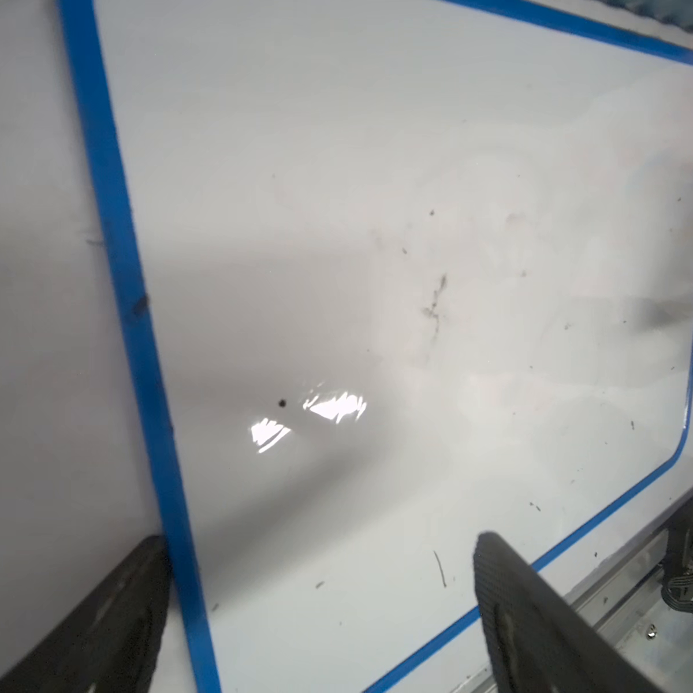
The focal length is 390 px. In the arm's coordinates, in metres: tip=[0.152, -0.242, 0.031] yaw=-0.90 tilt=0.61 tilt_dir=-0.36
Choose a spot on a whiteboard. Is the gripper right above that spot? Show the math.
Whiteboard: at (416, 189)
Going straight down, the gripper lands at: (288, 510)
Offset right in the picture ≈ 0.043 m
Offset up in the picture ≈ 0.087 m
Picture right, in the arm's axes = (cos(yaw), sin(yaw)) = (cos(-0.90), sin(-0.90)) = (0.622, -0.783)
Picture up, in the arm's axes = (-sin(yaw), cos(yaw)) = (0.783, 0.622)
Move = offset right · picture right + offset up · picture up = 0.043 · (0.622, -0.783) + 0.087 · (0.783, 0.622) = (0.095, 0.020) m
New position = tip + move = (0.152, -0.242) + (0.095, 0.020) = (0.247, -0.222) m
Length of the move = √(0.095² + 0.020²) = 0.097 m
Lined up (within 0.02 m)? 0.097 ≥ 0.02, so no
